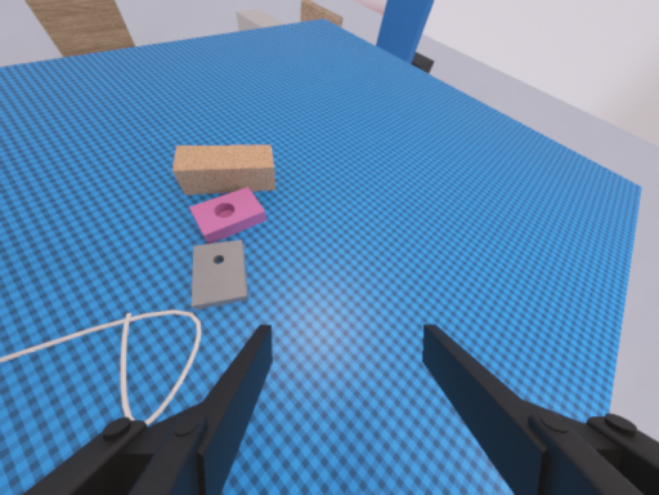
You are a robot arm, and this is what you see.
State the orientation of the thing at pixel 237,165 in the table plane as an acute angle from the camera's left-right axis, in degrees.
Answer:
13
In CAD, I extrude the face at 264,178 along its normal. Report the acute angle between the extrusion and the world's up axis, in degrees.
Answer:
90
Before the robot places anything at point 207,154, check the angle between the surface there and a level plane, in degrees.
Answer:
0
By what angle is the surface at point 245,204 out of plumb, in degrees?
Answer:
90
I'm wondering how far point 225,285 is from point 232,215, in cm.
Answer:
7.4
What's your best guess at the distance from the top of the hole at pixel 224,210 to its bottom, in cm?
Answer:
1.2
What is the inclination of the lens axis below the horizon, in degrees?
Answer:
57
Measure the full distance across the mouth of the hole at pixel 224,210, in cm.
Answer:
2.0
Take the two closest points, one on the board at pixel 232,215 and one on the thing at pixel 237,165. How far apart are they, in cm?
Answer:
0.9
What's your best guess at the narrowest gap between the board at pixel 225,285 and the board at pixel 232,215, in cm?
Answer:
0.6
